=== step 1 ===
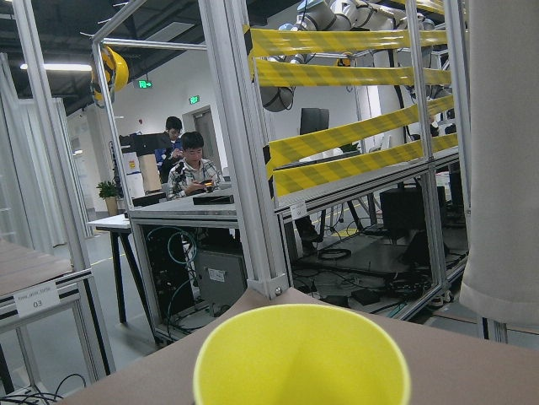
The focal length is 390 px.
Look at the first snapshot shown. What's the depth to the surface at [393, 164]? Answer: around 200.6 cm
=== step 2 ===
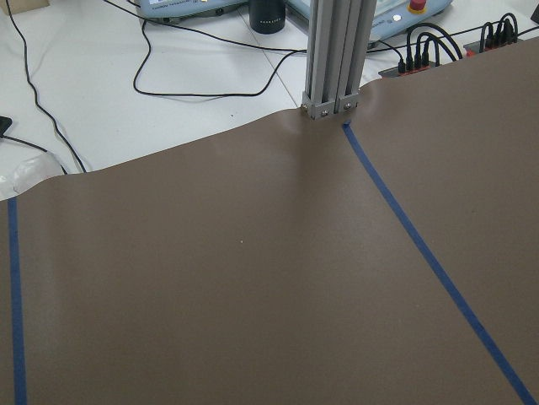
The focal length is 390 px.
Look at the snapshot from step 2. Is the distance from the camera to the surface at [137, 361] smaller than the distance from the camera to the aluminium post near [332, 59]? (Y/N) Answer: Y
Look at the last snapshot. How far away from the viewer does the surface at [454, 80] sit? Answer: around 53.2 cm
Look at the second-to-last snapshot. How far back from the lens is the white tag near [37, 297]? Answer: around 83.0 cm
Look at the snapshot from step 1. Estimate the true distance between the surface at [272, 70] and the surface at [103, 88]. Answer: around 113.8 cm
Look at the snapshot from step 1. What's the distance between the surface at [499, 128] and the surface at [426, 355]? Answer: around 64.1 cm
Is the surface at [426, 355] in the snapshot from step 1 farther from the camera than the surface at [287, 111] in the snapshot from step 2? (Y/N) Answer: N
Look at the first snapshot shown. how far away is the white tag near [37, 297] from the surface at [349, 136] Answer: around 129.5 cm
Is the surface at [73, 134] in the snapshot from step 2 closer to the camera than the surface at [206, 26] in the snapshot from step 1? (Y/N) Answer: N
